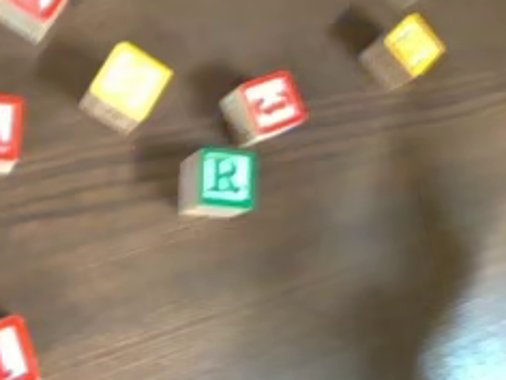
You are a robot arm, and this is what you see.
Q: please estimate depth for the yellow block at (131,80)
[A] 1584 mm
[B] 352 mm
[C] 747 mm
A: B
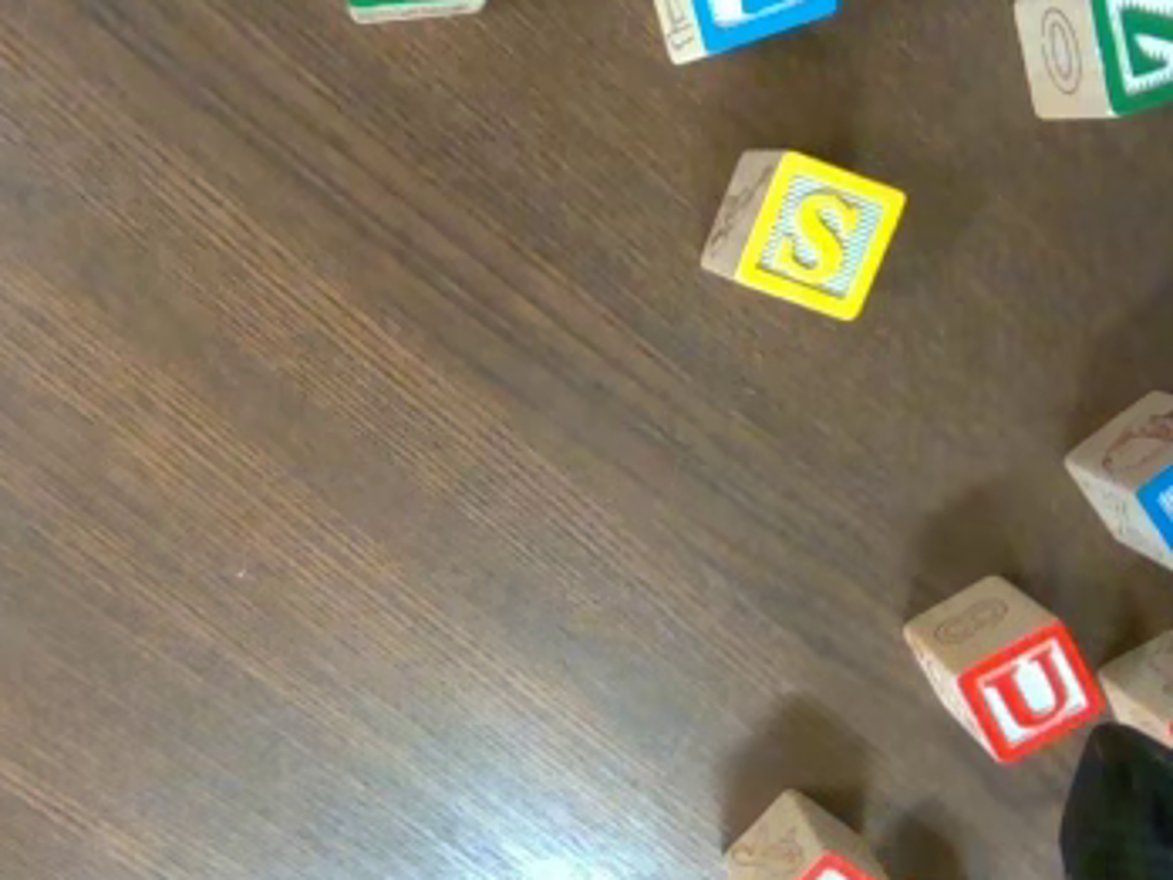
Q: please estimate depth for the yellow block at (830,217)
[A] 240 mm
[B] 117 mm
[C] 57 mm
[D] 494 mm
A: A
